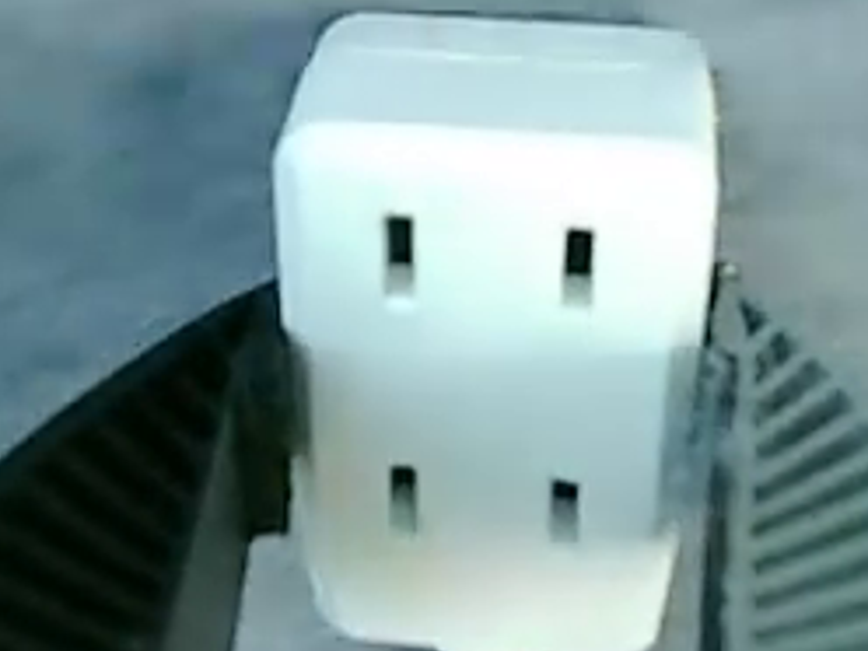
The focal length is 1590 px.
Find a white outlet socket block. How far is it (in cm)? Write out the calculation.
Location: (491, 313)
Opposite edges: (292, 344), (701, 344)
Size in pixels = 701 − 292 = 409 px
Actual size ≈ 3.3 cm
Distance from the camera = focal length × actual size / size in pixels = 1590 × 3.3 / 409 = 12.8 cm
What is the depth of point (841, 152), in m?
0.144
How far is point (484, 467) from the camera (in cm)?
13.7
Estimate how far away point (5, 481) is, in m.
0.105
